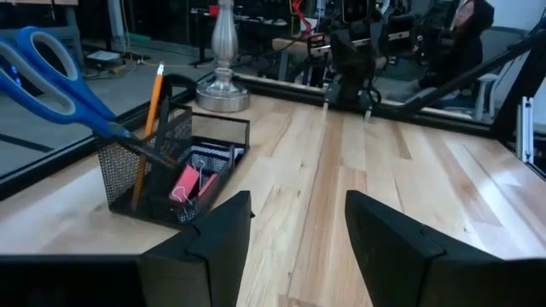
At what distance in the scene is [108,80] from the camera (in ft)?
10.882

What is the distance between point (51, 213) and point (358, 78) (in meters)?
0.621

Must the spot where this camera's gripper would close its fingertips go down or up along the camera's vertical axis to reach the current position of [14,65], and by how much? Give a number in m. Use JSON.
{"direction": "up", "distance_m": 0.082}

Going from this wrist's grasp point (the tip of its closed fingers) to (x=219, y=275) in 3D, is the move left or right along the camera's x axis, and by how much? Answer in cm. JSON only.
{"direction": "left", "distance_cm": 2.3}

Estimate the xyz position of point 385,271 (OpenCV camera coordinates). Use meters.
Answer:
(0.031, 0.032, 0.076)

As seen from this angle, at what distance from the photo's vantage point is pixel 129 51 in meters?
4.086

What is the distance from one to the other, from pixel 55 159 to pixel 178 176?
0.169 m

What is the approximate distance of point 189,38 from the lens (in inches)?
178.53

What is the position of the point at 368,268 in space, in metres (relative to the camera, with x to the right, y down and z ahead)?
(0.029, 0.035, 0.087)

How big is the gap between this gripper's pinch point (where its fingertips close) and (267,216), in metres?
0.225

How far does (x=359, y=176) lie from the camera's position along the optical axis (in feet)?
1.418

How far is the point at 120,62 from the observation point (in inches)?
146.10

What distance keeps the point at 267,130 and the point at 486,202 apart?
0.378 metres

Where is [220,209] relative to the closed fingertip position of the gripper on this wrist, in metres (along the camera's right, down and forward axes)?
(-0.027, -0.002, -0.024)

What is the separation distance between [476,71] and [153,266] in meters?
0.748

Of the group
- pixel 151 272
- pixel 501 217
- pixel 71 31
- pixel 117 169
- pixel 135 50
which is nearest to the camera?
pixel 151 272

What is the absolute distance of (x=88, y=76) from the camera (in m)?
3.369

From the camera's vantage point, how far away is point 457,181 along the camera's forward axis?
1.486 feet

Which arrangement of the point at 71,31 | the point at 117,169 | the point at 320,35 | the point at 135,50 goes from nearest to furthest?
the point at 117,169 → the point at 320,35 → the point at 71,31 → the point at 135,50

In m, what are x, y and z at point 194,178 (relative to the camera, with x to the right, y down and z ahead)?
(-0.097, 0.027, 0.334)

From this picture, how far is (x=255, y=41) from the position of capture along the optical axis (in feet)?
13.152

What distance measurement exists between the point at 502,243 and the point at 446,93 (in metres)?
0.409

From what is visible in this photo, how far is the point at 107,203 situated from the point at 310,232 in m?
0.235

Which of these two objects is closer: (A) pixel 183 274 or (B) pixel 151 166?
(A) pixel 183 274

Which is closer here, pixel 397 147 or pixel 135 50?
pixel 397 147

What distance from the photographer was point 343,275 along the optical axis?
266 millimetres

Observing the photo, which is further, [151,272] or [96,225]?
[96,225]
